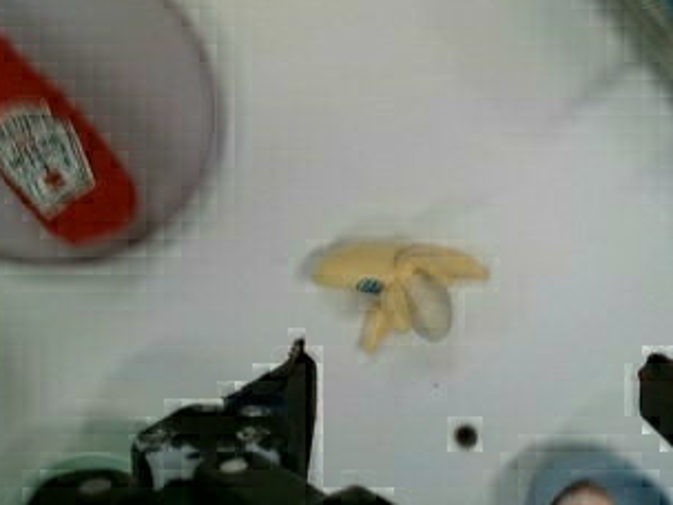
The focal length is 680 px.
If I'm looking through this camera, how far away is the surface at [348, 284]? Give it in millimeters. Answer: 496
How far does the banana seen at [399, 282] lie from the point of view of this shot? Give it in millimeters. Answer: 493
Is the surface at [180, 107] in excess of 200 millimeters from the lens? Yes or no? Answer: Yes
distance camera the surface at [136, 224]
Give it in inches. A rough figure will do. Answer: 19
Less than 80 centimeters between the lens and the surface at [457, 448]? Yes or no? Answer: Yes
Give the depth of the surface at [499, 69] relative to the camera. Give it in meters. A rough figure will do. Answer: 0.51
